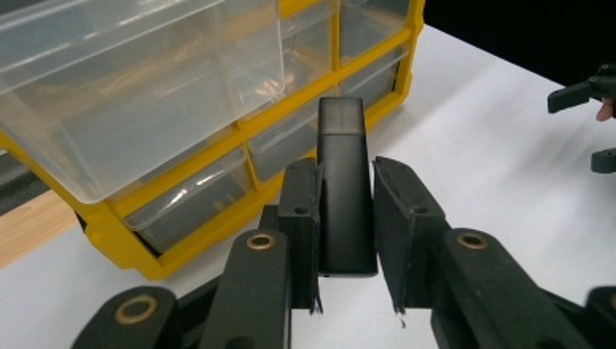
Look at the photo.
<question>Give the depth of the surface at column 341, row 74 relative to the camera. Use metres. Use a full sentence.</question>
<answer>The surface at column 341, row 74 lies at roughly 0.359 m from the camera.</answer>
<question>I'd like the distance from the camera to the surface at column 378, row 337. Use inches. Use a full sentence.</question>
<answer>Looking through the camera, the surface at column 378, row 337 is about 12.2 in away.</answer>
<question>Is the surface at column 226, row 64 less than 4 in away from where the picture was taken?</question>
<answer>Nope.</answer>
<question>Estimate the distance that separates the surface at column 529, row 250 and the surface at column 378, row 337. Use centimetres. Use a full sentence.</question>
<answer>A string stretched from the surface at column 529, row 250 to the surface at column 378, row 337 would measure 18.3 cm.</answer>
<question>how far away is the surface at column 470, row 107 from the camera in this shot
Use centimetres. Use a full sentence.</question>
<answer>Along the camera's viewing axis, the surface at column 470, row 107 is 48.5 cm out.</answer>
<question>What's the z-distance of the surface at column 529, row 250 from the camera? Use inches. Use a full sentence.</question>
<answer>The estimated depth of the surface at column 529, row 250 from the camera is 13.9 in.</answer>
